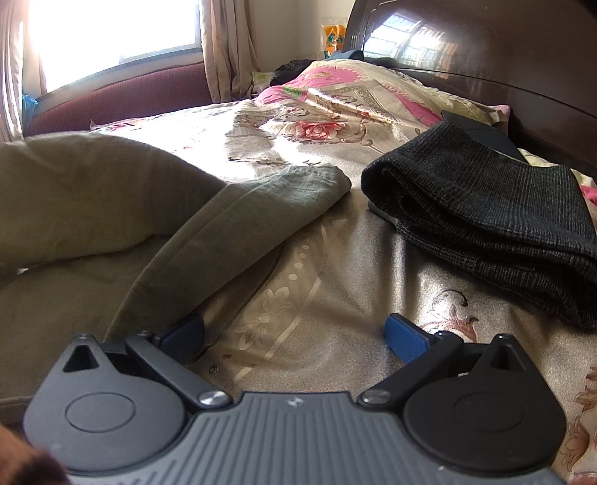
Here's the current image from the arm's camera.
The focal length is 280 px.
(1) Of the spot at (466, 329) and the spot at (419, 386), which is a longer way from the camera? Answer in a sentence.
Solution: It would be the spot at (466, 329).
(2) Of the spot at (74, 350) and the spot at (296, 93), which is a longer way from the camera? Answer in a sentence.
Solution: It would be the spot at (296, 93).
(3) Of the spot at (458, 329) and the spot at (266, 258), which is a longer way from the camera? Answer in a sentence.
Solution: It would be the spot at (266, 258).
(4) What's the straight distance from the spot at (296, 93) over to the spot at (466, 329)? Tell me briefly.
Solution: Best guess: 73.4 cm.
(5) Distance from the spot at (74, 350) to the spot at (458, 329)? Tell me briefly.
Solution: Approximately 16.8 cm.
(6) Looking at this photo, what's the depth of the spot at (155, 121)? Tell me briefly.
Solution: About 72.8 cm.
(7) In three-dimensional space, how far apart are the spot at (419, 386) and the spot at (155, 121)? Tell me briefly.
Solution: Approximately 94.0 cm.
